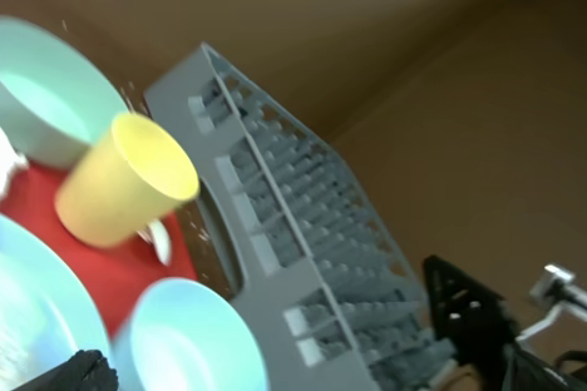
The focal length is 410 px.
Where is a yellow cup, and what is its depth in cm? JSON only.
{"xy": [131, 182], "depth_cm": 26.0}
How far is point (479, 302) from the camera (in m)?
0.372
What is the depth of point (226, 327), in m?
0.319
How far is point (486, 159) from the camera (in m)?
0.871
